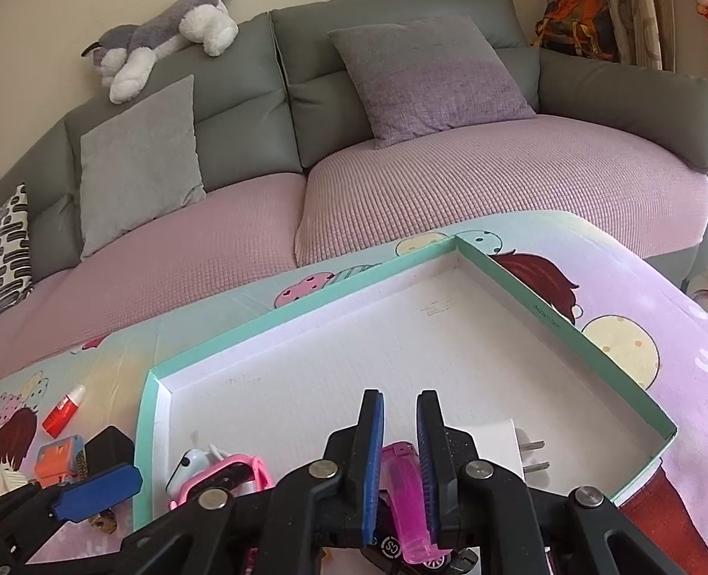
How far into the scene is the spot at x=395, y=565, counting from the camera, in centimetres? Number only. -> 11.6
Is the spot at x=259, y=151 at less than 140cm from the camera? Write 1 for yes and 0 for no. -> 1
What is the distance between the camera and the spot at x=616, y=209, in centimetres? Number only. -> 42.6
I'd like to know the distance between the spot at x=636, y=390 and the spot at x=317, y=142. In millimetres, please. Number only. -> 894
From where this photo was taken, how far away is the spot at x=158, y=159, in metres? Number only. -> 0.754
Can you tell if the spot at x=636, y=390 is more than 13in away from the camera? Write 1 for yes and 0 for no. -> 0
